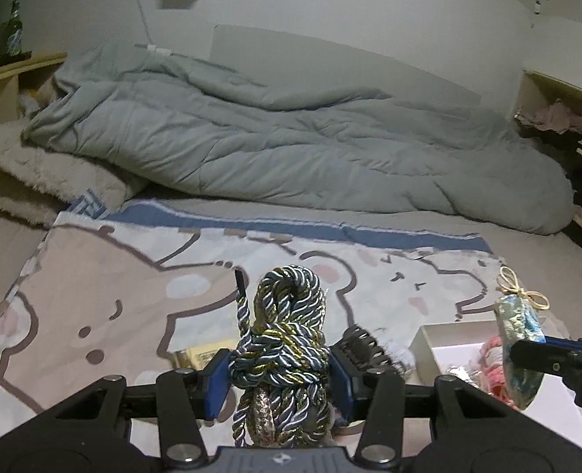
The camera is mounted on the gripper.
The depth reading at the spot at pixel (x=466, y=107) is 108.1 cm.
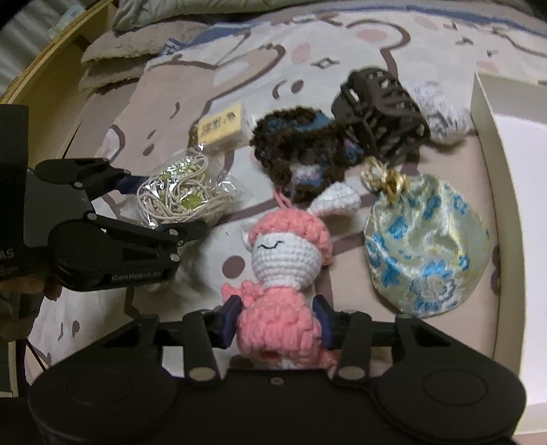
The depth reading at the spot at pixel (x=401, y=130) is 16.3 cm.
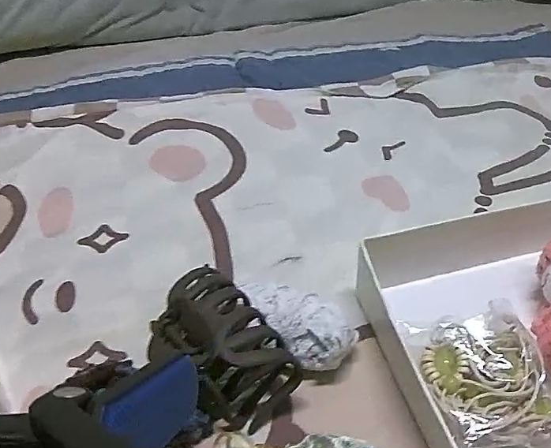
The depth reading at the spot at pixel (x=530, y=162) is 48.5 cm.
